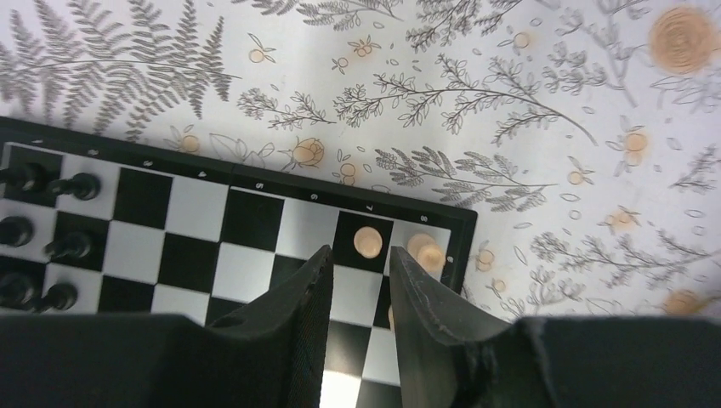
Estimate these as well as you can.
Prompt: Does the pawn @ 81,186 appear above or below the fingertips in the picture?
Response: above

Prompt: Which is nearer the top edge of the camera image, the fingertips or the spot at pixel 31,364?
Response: the fingertips

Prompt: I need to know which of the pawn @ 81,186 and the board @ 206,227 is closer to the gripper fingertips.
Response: the board

